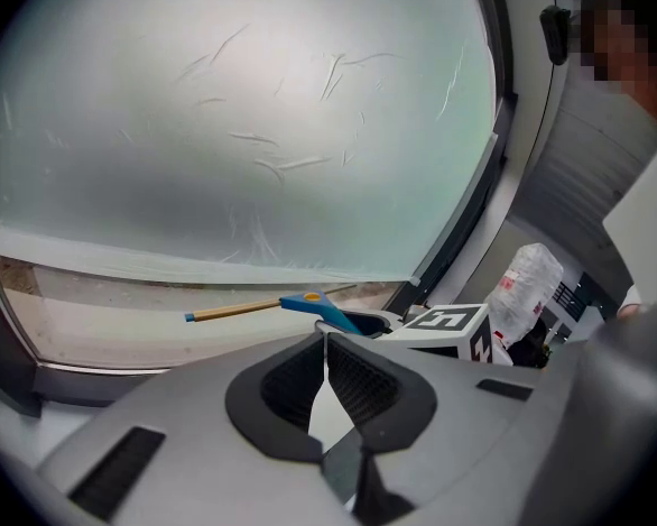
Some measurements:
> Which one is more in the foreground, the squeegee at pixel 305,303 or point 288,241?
The squeegee at pixel 305,303, it seems.
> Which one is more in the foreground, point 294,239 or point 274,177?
Point 274,177, it seems.
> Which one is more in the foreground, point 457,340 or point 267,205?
Point 457,340, it seems.
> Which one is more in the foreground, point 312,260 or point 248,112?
Point 248,112, it seems.
